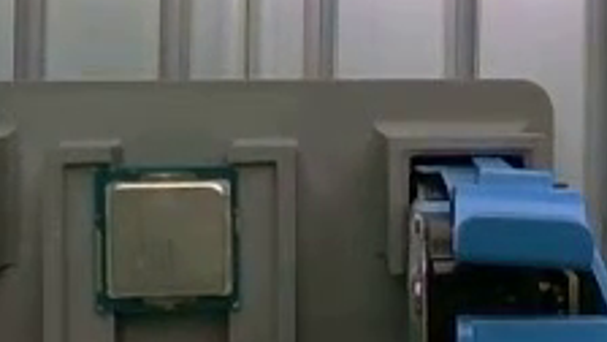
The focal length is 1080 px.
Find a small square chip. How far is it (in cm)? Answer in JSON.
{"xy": [166, 223], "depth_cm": 27.4}
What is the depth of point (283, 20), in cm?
29.7
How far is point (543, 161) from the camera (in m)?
0.295
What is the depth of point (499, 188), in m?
0.151
